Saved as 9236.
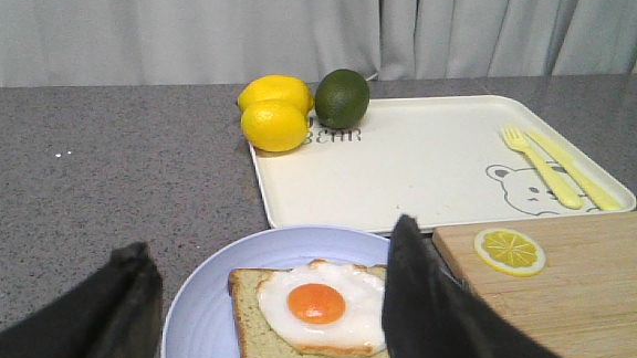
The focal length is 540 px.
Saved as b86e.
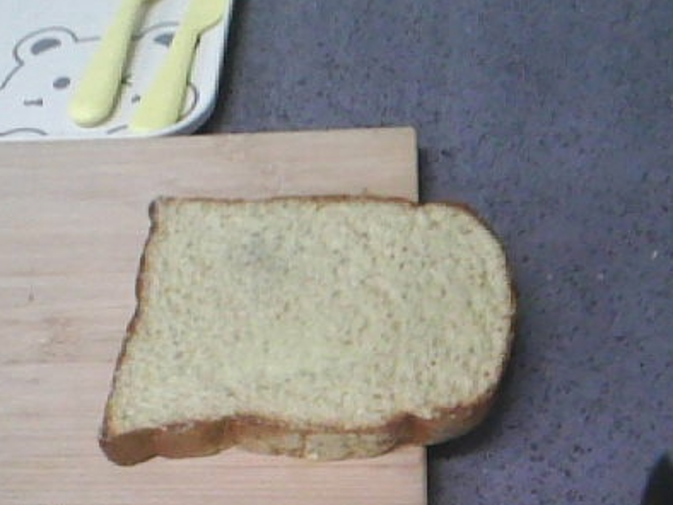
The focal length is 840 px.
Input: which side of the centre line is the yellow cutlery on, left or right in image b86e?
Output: left
